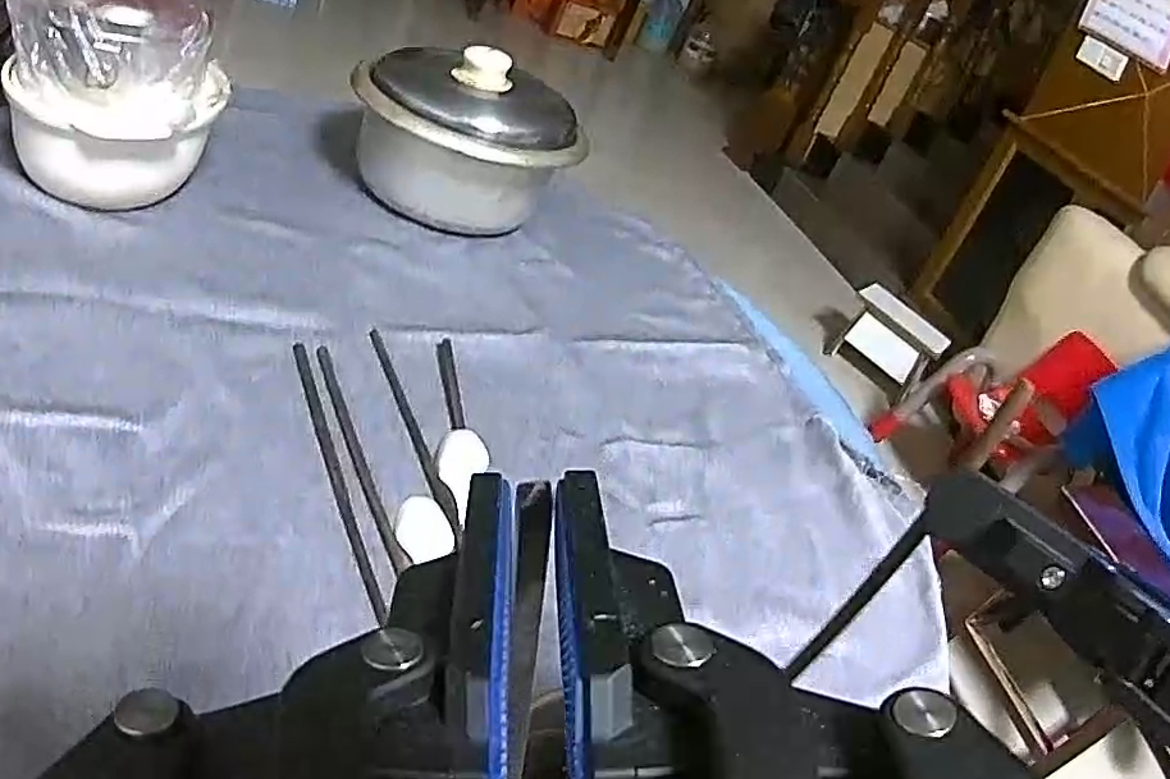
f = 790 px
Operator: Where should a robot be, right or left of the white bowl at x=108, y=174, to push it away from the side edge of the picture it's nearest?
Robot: Left.
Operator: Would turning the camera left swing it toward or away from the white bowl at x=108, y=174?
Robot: Toward.
